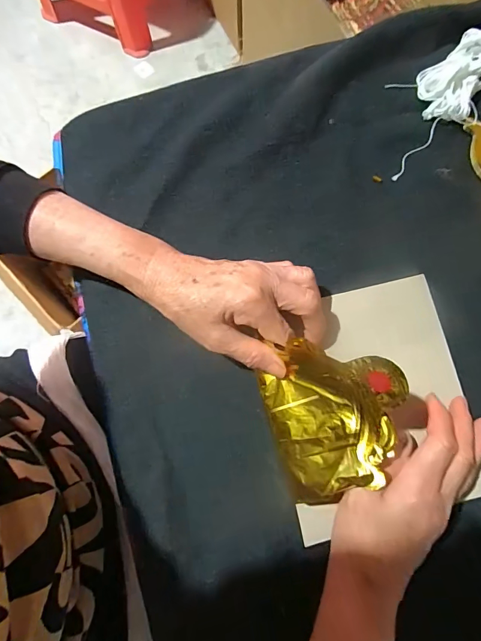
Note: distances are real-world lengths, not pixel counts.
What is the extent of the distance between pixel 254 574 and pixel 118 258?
0.269 metres

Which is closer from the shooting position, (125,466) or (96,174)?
(125,466)

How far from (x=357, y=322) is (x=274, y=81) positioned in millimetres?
260

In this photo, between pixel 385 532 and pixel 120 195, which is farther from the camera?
pixel 120 195

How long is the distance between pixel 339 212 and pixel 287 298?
0.397 ft

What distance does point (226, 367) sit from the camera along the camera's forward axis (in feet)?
1.119

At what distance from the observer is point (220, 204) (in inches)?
14.29

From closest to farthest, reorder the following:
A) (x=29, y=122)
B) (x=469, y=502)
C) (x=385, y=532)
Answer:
(x=385, y=532)
(x=469, y=502)
(x=29, y=122)

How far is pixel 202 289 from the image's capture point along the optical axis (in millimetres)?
290

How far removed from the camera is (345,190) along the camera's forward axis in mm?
364

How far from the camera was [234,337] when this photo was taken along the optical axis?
29.9 centimetres

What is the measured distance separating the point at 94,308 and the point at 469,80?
0.421 m

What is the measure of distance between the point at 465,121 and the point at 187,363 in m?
0.364

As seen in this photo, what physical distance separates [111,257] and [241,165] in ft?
0.521

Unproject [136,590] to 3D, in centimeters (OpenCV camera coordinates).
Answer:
(-10.6, 27.8, 42.2)

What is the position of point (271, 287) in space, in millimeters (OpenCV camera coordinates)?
(25, -26, 298)

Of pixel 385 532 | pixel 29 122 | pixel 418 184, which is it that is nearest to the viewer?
pixel 385 532

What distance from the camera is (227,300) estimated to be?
0.940 feet

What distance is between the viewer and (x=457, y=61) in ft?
1.137

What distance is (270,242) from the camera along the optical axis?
357 mm

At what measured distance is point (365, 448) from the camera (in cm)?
26.9

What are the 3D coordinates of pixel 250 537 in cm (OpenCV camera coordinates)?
(0.8, 17.0, 31.3)

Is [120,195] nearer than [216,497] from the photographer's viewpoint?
No
